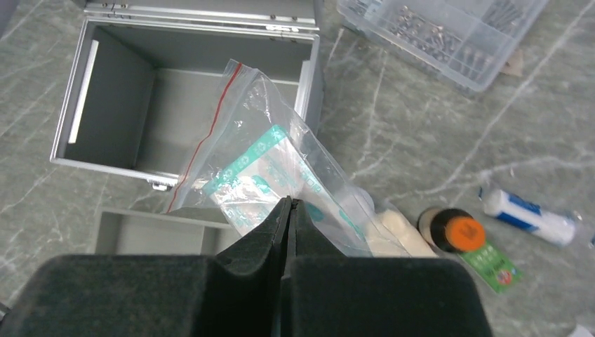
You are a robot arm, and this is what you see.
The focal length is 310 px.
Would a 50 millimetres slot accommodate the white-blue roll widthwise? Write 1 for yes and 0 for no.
1

